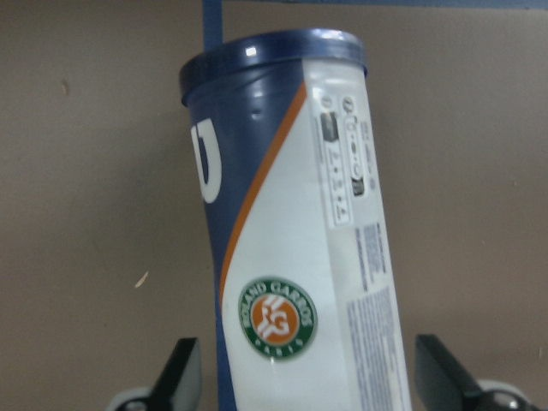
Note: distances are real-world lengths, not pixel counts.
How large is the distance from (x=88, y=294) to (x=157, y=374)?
5.3 centimetres

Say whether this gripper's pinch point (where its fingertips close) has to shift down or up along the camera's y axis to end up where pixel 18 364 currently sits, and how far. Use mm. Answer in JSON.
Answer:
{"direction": "down", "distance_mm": 20}

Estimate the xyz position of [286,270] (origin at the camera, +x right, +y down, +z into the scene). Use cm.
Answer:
(0.4, 2.1, 13.4)

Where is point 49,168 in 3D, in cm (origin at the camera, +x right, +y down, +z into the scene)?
(-11.1, -1.9, 19.4)

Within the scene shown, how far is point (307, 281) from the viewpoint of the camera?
134 millimetres

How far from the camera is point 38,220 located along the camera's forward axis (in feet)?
0.637

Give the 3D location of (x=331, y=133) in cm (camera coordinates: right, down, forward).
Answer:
(1.9, -2.5, 13.3)

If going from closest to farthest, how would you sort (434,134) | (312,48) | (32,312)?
(312,48)
(32,312)
(434,134)

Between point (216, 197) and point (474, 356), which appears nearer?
point (216, 197)

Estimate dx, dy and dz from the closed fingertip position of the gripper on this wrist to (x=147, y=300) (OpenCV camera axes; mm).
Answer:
(-77, -11, 41)

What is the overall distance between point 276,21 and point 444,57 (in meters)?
0.094

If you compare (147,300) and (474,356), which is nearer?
(147,300)

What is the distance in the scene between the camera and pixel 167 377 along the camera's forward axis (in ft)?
0.396

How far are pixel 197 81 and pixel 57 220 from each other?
109mm

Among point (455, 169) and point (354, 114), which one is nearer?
point (354, 114)

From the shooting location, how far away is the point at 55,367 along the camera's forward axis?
7.73 inches

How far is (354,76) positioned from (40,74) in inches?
6.04

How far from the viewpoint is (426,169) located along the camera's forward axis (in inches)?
8.54

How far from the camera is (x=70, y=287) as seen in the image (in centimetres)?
19.6

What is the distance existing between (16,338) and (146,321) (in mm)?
63

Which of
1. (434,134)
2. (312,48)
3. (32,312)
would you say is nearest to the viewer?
(312,48)

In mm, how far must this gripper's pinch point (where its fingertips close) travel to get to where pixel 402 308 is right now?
81

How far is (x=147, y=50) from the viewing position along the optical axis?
0.198m

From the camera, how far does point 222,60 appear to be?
132mm

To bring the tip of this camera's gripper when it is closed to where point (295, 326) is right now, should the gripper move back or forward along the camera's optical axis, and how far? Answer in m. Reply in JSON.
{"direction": "back", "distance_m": 0.025}

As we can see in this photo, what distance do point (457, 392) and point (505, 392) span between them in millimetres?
13

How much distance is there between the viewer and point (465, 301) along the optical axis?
0.221 metres
